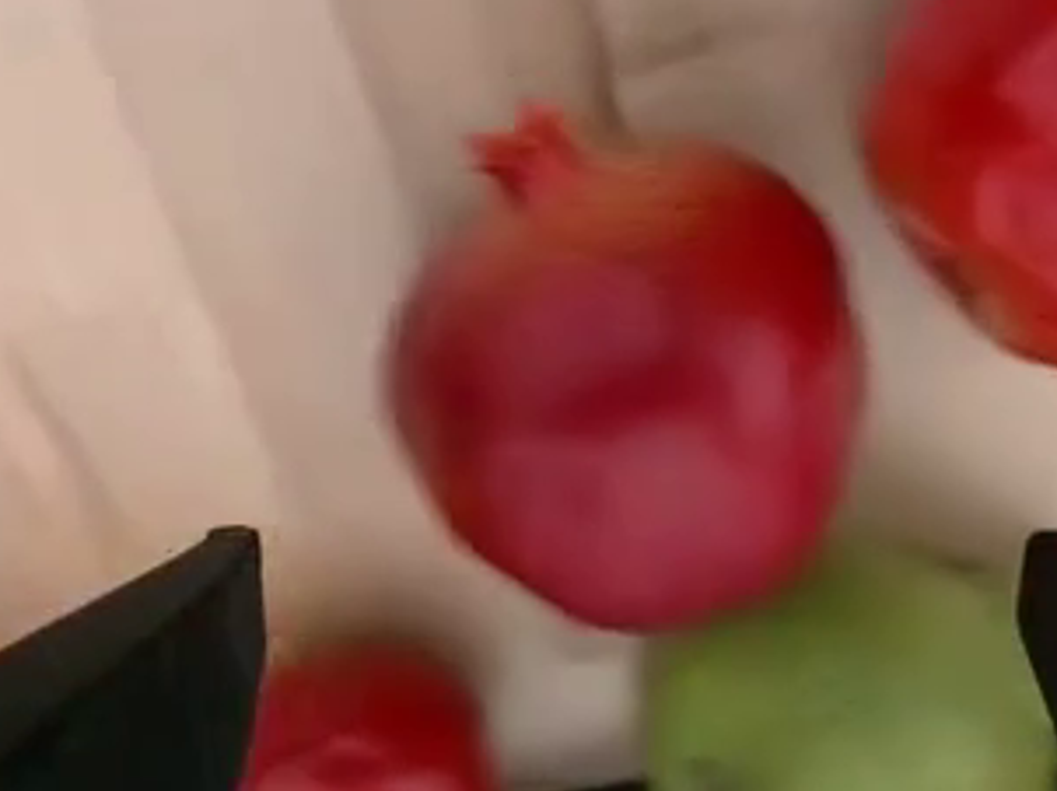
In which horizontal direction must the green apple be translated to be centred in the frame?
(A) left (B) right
A
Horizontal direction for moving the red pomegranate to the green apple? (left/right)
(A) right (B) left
A
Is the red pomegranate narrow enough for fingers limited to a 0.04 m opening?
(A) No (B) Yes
A
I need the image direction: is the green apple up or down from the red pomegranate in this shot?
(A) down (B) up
A
